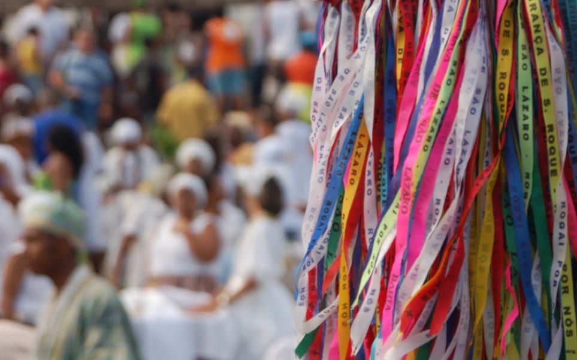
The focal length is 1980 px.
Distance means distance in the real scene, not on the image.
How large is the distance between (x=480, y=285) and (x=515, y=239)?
0.11 meters

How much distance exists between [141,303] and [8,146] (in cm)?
543

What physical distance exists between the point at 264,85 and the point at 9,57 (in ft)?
11.8

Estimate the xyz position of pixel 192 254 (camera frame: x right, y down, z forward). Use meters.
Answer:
(-0.68, 0.53, 14.03)

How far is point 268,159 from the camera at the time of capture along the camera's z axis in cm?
1805

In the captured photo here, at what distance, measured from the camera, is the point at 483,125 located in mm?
3807

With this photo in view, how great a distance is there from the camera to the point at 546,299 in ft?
12.1

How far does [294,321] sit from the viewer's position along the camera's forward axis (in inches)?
159

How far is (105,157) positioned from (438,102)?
17.0 metres

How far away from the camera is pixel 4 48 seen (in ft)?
82.5

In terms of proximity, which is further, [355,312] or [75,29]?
[75,29]

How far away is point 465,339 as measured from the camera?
12.2 feet

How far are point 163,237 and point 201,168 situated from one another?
77.2 inches

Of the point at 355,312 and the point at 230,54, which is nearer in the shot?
the point at 355,312

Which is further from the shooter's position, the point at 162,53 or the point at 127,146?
the point at 162,53

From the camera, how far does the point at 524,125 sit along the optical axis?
12.0ft

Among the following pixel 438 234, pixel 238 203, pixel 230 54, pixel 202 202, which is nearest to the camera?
pixel 438 234

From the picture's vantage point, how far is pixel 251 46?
1086 inches

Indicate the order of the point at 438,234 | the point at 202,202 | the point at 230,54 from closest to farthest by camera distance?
the point at 438,234, the point at 202,202, the point at 230,54

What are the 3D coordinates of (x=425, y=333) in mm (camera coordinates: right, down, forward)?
(252, 283, 3641)

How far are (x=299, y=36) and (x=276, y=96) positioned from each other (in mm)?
2432

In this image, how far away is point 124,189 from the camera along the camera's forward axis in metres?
19.4

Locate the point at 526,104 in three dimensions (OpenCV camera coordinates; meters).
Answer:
(0.44, -0.14, 3.67)
